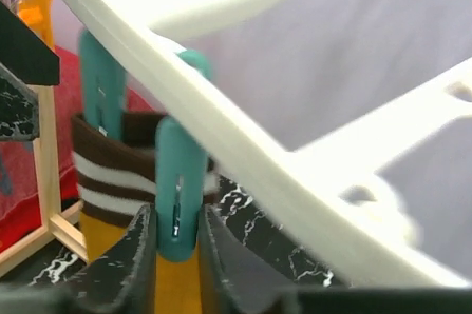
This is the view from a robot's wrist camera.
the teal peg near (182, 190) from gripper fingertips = 0.9 in.
